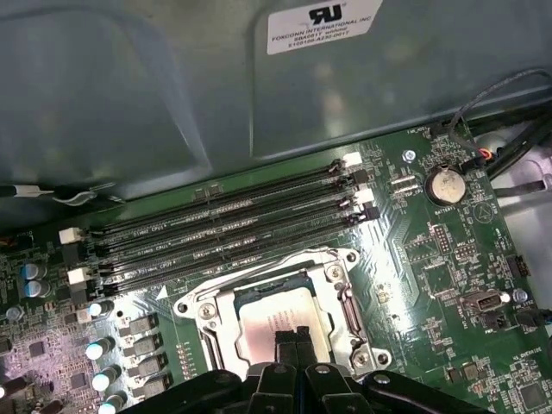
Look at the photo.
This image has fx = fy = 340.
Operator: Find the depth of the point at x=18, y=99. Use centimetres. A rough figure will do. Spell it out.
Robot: nine centimetres
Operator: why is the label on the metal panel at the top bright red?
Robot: it's not red, the label is white with dark print.
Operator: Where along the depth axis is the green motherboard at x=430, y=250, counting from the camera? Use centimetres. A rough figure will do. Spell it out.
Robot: nineteen centimetres
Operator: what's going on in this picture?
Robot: a black gripper is reaching in over a green motherboard inside a metal case, with a cpu in its socket and a row of long dark memory slots above it.
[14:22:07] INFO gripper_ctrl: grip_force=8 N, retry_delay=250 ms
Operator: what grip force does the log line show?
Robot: the log shows a grip force of 8 N.
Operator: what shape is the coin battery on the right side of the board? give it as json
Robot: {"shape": "round"}
